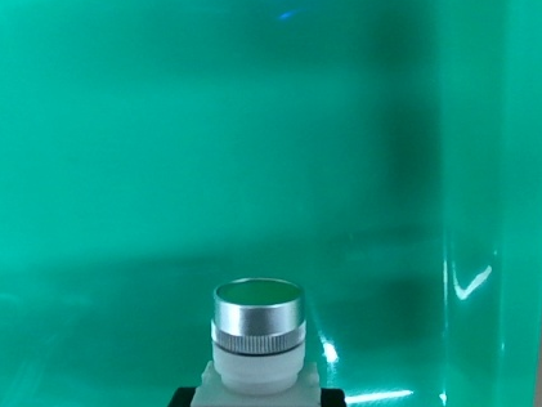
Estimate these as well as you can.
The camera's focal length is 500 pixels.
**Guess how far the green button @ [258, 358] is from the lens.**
The depth is 14 centimeters.

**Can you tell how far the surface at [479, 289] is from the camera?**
Roughly 18 centimeters from the viewpoint.

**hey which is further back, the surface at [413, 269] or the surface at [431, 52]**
The surface at [413, 269], by depth.

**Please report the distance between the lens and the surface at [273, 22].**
It's roughly 15 centimeters from the lens.

